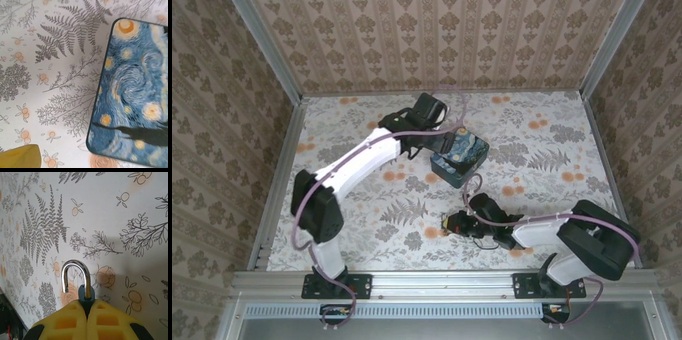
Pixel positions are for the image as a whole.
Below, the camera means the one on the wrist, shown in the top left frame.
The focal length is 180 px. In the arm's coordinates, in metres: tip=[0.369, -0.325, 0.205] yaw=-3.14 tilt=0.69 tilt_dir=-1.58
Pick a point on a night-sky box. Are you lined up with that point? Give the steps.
Night-sky box: pixel (152, 95)
Going straight down, the gripper lands at: (105, 140)
Offset right in the image: about 0.056 m
Offset up in the image: about 0.051 m
Image right, in the arm's axes = (cos(yaw), sin(yaw)) = (cos(-3.14), sin(-3.14)) = (-1.000, -0.002)
Image up, in the arm's axes = (-sin(yaw), cos(yaw)) = (0.002, -1.000)
Move = offset right * image right + offset up * image up = 0.056 * (-1.000, -0.002) + 0.051 * (0.002, -1.000) = (-0.056, -0.051) m
Goal = tip + move = (0.369, -0.325) + (-0.056, -0.051) = (0.313, -0.376) m
Length of the move = sqrt((-0.056)^2 + (-0.051)^2) = 0.076 m
Lined up (within 0.02 m)? 0.076 >= 0.02, so no
